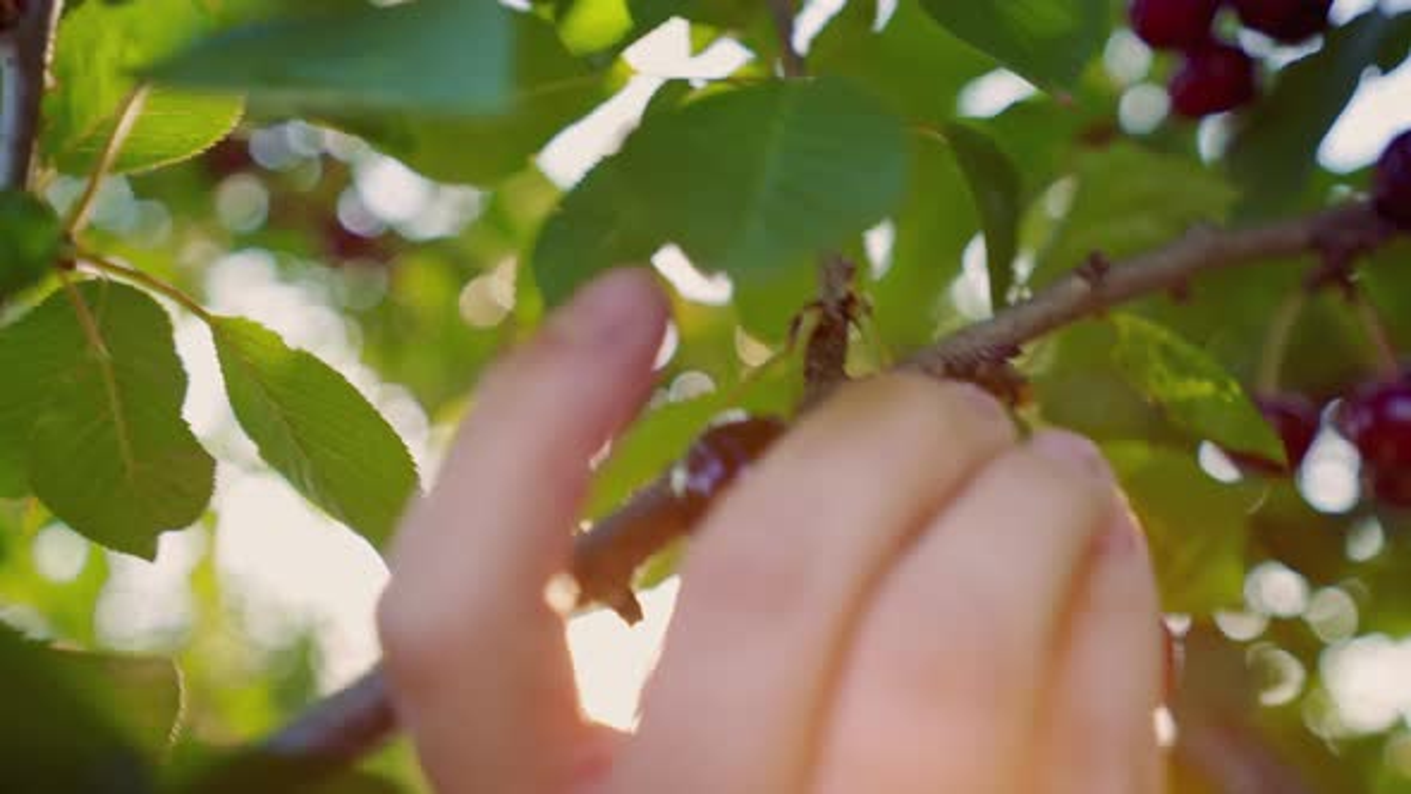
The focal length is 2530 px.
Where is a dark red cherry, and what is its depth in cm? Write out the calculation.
Position in the image: (725, 455)
Endpoints: (677, 491), (778, 419)
Size in the image = √((778 - 677)² + (491 - 419)²) = 124 px
True size ≈ 2.1 cm
Depth = focal length × true size / size in the image = 2530 × 2.1 / 124 = 42.8 cm
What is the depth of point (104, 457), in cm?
49.5
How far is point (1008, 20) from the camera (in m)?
0.473
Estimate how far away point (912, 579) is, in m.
0.367
